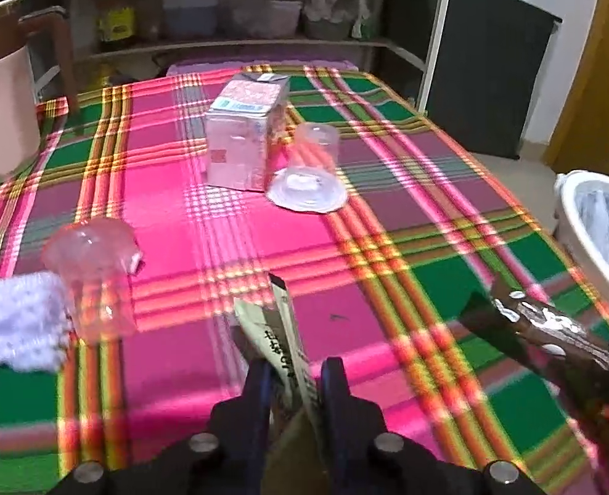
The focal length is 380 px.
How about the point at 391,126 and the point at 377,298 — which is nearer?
the point at 377,298

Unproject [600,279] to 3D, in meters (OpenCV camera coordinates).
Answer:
(0.195, 0.017, 0.193)

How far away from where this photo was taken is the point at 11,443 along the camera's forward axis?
100mm

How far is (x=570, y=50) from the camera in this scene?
1.113 metres

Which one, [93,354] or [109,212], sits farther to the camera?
[109,212]

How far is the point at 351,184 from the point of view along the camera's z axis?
0.781 feet

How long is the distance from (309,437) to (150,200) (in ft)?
0.553

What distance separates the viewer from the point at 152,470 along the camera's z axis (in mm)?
65

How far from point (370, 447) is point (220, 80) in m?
0.355

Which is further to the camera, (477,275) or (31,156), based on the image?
(31,156)

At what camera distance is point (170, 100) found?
316mm

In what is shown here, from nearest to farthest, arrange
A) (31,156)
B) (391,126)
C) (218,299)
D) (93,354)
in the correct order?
(93,354) < (218,299) < (31,156) < (391,126)

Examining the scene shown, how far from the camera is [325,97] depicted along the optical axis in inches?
13.30

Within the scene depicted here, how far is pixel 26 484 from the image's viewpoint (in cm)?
9.0

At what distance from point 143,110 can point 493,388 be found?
33.2 centimetres

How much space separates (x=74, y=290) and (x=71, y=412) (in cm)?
5.2

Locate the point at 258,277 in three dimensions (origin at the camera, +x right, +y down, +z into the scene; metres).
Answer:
(-0.021, 0.014, 0.175)

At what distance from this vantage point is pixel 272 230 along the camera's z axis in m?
0.200

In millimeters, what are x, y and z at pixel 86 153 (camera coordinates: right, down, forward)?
(-163, -74, 247)

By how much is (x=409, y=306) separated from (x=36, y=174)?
264mm

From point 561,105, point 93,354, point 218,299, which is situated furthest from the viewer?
point 561,105

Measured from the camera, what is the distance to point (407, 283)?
0.180 m

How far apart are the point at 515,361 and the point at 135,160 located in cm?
26.0
